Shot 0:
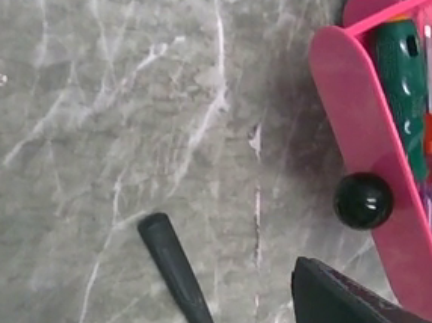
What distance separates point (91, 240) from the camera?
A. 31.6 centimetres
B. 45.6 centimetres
A. 31.6 centimetres
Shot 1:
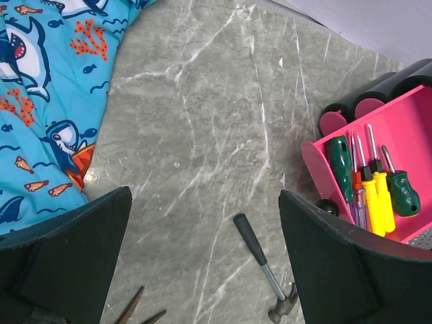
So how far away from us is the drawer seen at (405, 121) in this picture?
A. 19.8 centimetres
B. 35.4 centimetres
B. 35.4 centimetres
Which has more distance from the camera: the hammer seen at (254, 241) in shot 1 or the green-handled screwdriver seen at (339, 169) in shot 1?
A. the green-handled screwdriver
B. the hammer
B. the hammer
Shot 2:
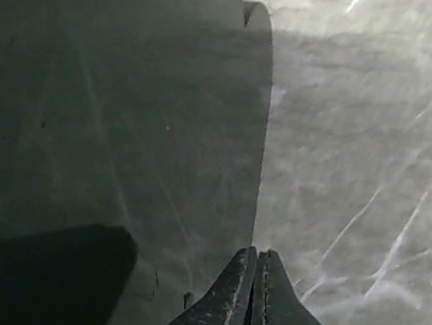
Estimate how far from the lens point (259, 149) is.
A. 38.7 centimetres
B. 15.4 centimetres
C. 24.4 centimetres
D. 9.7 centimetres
C. 24.4 centimetres
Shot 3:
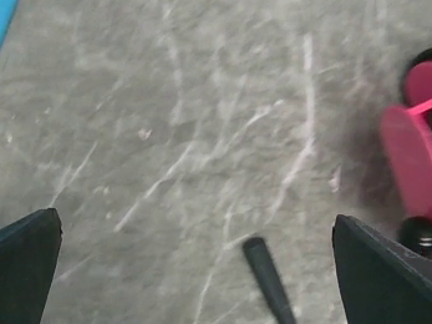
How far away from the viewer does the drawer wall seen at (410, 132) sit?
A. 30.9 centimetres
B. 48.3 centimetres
A. 30.9 centimetres
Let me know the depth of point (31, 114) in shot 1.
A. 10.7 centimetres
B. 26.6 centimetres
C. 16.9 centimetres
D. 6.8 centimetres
B. 26.6 centimetres
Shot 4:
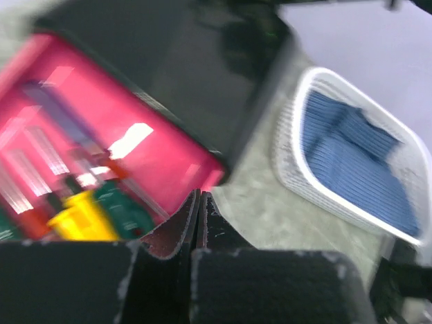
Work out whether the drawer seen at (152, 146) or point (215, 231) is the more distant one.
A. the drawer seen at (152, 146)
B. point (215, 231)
A. the drawer seen at (152, 146)
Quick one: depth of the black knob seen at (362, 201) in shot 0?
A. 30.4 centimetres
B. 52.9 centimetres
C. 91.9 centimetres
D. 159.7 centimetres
A. 30.4 centimetres
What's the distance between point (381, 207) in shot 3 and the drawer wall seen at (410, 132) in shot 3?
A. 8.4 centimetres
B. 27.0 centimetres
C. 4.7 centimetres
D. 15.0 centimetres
D. 15.0 centimetres
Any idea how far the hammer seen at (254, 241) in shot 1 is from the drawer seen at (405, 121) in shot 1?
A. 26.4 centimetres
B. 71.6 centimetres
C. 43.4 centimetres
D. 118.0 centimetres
A. 26.4 centimetres
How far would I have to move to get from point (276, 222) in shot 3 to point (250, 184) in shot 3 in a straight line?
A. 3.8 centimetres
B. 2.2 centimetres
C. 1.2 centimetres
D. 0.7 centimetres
A. 3.8 centimetres
